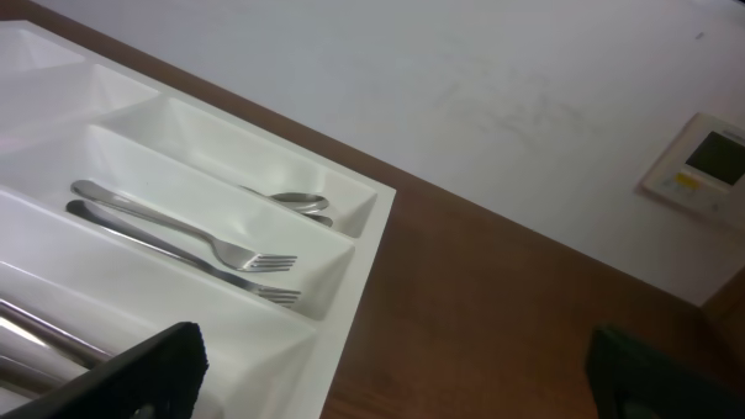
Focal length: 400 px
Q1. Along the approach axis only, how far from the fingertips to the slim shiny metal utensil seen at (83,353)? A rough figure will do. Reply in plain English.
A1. Depth-wise, along the approach, the slim shiny metal utensil seen at (83,353) lies in front of the fingers by 9 cm.

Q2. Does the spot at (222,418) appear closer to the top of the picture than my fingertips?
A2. No.

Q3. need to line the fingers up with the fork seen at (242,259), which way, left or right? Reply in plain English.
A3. The fork seen at (242,259) lies to the gripper's left.

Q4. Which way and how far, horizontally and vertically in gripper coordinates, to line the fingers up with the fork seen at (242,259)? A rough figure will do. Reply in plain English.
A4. To line the gripper up with the fork seen at (242,259) in its own frame, it should move 12 cm to the left and 11 cm down.

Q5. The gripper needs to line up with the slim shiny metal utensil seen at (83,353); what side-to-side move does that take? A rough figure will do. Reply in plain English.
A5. Centering the tool tip on the slim shiny metal utensil seen at (83,353) calls for a sideways translation of 17 cm to the left.

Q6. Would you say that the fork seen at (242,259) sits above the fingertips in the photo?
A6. Yes.

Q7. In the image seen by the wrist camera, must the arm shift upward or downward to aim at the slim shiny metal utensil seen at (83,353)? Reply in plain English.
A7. To line up on the slim shiny metal utensil seen at (83,353), the camera view shows the gripper should go down.

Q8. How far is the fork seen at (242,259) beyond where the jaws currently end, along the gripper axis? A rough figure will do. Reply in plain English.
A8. Ignoring sideways offset, the fork seen at (242,259) is ahead of the fingertips along the approach axis by 20 cm.

